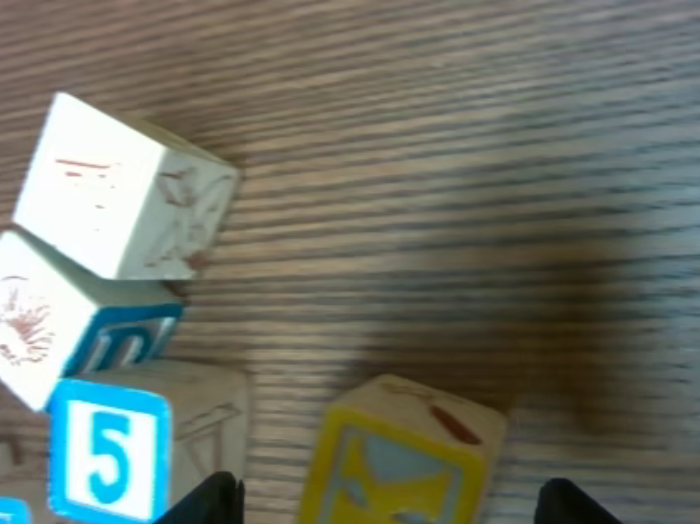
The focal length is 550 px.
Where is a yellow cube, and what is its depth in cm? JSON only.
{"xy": [405, 451], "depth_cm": 9.4}
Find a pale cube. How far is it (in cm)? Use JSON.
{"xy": [150, 421], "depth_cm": 11.0}
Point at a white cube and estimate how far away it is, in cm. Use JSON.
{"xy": [127, 192], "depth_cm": 11.0}
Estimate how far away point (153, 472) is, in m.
0.110
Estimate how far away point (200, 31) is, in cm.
13.9
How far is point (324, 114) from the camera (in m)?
0.130
